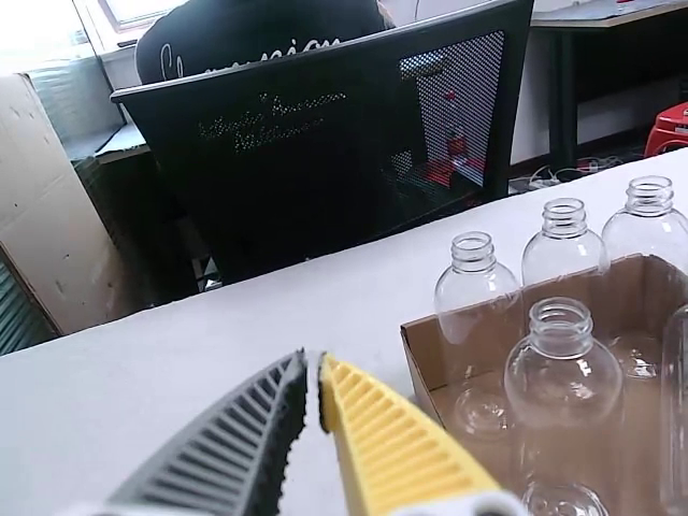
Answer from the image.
which nearer the spot at pixel <328, 178> vs the spot at pixel <148, 223> - The spot at pixel <328, 178>
the spot at pixel <495, 446> / the spot at pixel <328, 178> distance - 50.8 cm
closer to viewer the spot at pixel <473, 55> vs the spot at pixel <114, 362> - The spot at pixel <114, 362>
the spot at pixel <490, 343> camera distance - 25.5 cm
depth of the spot at pixel <495, 446> - 26.4 cm
estimated depth of the spot at pixel <558, 126> - 242.4 cm
3D distance between the spot at pixel <558, 126> and the spot at pixel <473, 55> - 203.0 cm
Euclidean the spot at pixel <490, 343>–the spot at pixel <148, 223> - 215.5 cm
